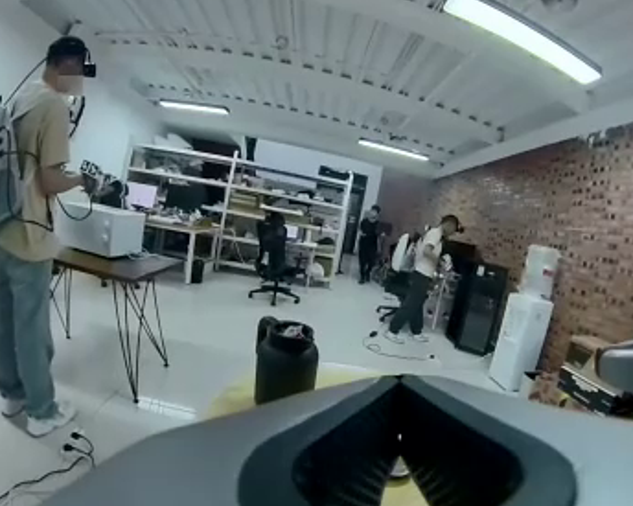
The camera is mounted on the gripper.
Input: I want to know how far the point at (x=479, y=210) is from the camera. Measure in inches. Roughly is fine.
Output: 132in
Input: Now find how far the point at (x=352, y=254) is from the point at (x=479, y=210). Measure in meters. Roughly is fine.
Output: 3.03m
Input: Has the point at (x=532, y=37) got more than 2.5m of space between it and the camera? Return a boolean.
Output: False
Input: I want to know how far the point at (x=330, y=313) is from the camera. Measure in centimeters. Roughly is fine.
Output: 355cm
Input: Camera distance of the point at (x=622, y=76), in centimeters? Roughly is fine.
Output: 112cm
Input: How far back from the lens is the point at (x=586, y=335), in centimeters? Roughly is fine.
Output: 147cm
